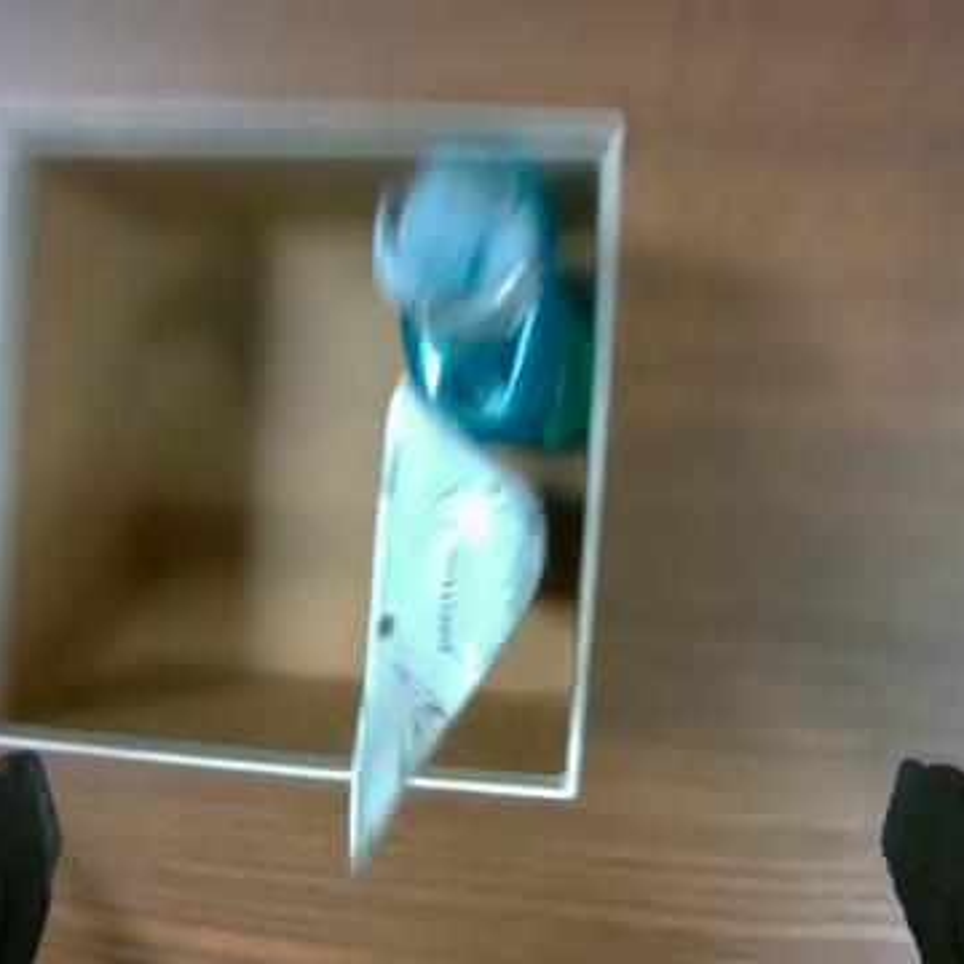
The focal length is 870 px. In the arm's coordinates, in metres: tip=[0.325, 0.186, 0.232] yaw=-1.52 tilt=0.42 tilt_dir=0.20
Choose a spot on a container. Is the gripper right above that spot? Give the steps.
Container: at (151, 745)
Where the gripper would land: (537, 558)
Error right in the picture ≈ -0.109 m
Error up in the picture ≈ -0.046 m
Picture right, in the arm's axes = (cos(yaw), sin(yaw)) = (cos(-1.52), sin(-1.52)) = (0.051, -0.999)
Picture up, in the arm's axes = (-sin(yaw), cos(yaw)) = (0.999, 0.051)
Move = error right × picture right + error up × picture up = -0.109 × (0.051, -0.999) + (-0.046) × (0.999, 0.051) = (-0.052, 0.107) m
New position = tip + move = (0.325, 0.186) + (-0.052, 0.107) = (0.273, 0.293) m
Length of the move = √((-0.052)² + 0.107²) = 0.119 m
Lined up (within 0.02 m)? 0.119 ≥ 0.02, so no
